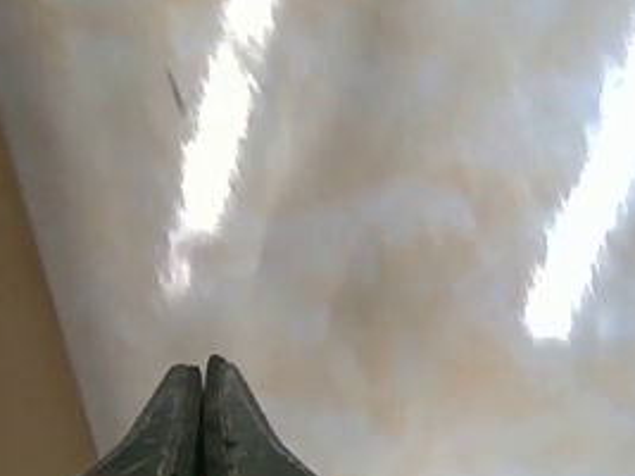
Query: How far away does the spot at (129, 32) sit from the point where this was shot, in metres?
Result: 0.164 meters, roughly.
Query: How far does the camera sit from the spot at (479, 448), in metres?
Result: 0.187 meters.
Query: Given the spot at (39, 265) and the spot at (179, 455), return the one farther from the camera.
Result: My answer is the spot at (39, 265).
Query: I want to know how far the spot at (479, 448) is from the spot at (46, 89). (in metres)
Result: Around 0.109 meters.
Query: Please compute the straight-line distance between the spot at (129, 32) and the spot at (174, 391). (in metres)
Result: I get 0.071 meters.
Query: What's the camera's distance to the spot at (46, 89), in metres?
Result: Looks like 0.170 meters.
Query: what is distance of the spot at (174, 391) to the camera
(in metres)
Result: About 0.126 meters.
